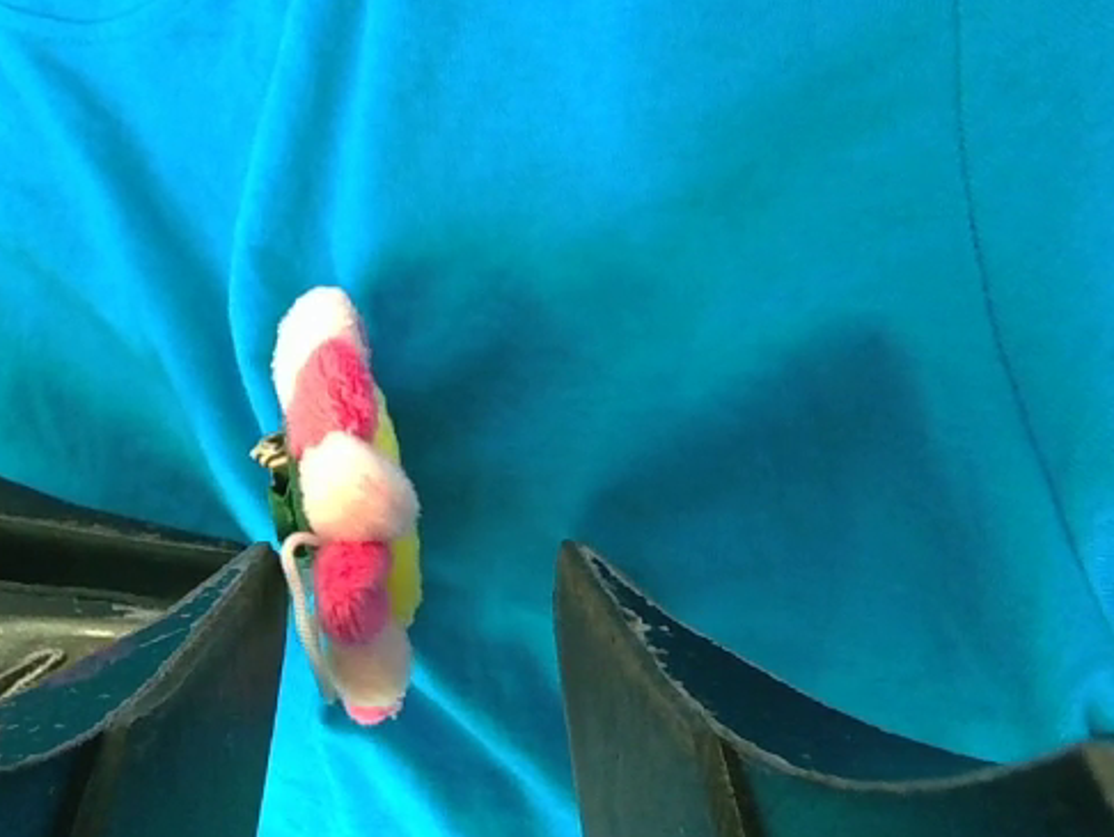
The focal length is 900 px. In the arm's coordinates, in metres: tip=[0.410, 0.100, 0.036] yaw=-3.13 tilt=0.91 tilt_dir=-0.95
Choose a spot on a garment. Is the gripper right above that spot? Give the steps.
Garment: pixel (741, 212)
Where the gripper would land: (419, 560)
Gap right in the picture ≈ 0.046 m
Gap up in the picture ≈ 0.055 m
Picture right, in the arm's axes = (cos(yaw), sin(yaw)) = (cos(-3.13), sin(-3.13)) = (-1.000, -0.012)
Picture up, in the arm's axes = (-sin(yaw), cos(yaw)) = (0.012, -1.000)
Move = gap right × picture right + gap up × picture up = 0.046 × (-1.000, -0.012) + 0.055 × (0.012, -1.000) = (-0.045, -0.056) m
Target = tip + move = (0.410, 0.100) + (-0.045, -0.056) = (0.365, 0.044) m
Distance to move = √((-0.045)² + (-0.056)²) = 0.072 m
Lined up (within 0.02 m)? 0.072 ≥ 0.02, so no
